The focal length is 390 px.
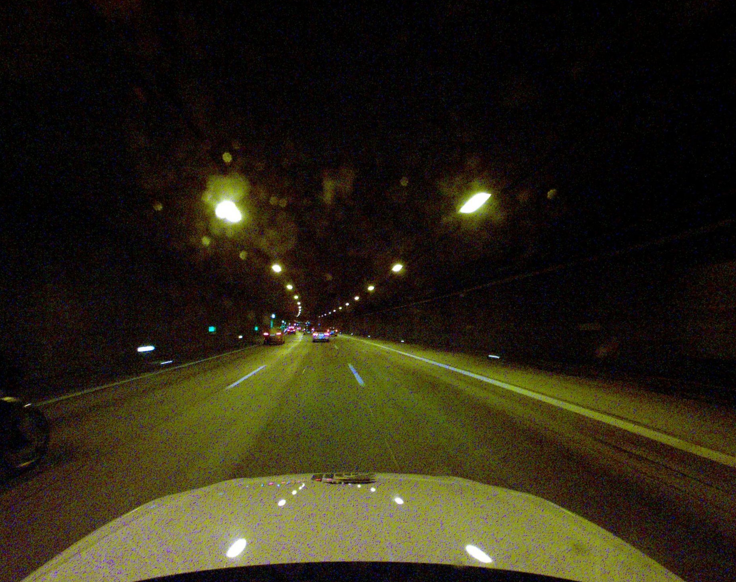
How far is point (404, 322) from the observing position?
132 ft

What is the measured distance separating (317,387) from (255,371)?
4471mm

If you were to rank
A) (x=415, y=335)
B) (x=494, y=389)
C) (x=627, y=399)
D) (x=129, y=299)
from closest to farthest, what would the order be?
(x=627, y=399) → (x=494, y=389) → (x=129, y=299) → (x=415, y=335)

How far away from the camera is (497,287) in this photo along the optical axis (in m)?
19.8

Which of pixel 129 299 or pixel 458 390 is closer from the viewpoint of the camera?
pixel 458 390

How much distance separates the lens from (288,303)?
5829cm

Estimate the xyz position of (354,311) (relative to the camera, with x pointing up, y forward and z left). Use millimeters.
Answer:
(-4131, 79773, 3094)

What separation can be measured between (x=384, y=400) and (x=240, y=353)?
17.6 m

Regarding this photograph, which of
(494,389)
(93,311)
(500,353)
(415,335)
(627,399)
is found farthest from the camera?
(415,335)

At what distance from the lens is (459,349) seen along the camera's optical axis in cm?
2277

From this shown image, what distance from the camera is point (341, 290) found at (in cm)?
3781

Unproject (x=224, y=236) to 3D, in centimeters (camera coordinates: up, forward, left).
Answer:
(217, 1571, 593)

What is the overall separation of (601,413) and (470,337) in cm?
1643

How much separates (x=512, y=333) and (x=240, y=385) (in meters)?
12.8

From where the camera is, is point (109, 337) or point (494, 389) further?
point (109, 337)

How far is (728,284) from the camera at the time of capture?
8754 millimetres

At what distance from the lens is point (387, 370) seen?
13.3 m

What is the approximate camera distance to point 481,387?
9330 millimetres

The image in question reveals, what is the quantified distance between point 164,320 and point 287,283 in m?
15.0

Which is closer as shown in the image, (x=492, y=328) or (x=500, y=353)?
(x=500, y=353)

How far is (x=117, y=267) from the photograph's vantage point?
44.8 feet

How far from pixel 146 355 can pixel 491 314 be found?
16.5 m

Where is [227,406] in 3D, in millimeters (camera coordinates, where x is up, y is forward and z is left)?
(-2217, 7212, 2774)
